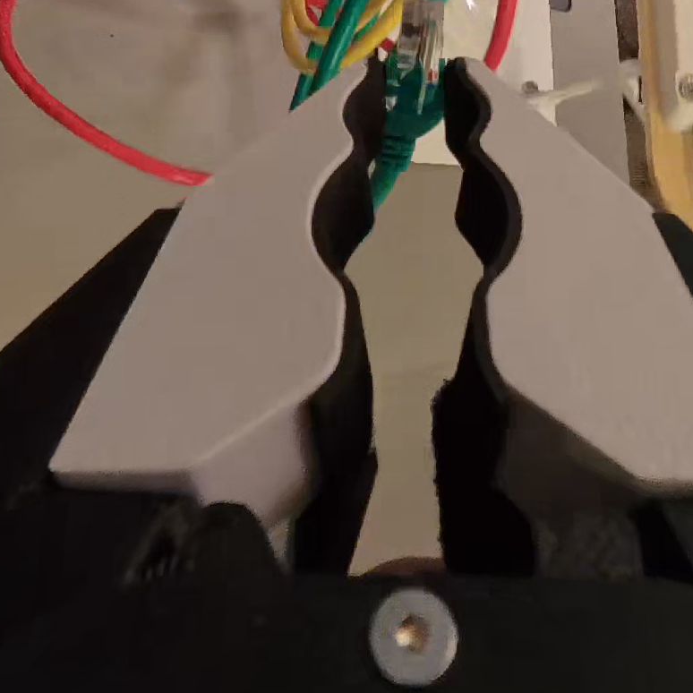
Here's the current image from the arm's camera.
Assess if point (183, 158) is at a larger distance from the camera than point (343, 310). yep
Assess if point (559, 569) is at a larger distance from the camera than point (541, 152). nope
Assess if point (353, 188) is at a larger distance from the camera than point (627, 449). yep
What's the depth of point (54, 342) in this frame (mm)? 82 mm
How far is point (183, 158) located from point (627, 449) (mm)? 305 mm
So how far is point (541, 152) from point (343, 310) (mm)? 41 mm
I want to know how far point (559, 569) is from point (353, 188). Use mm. 61 mm
